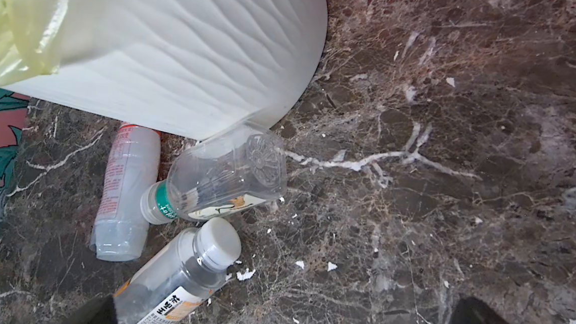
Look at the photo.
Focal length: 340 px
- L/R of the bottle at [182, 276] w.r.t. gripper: Left
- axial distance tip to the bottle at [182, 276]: 13 cm
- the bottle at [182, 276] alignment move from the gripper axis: Left 8 cm; down 15 cm
